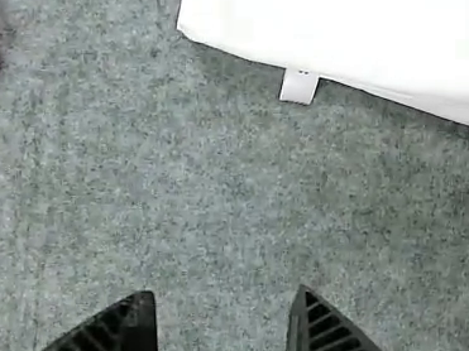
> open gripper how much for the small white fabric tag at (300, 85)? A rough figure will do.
Maybe 14 millimeters.
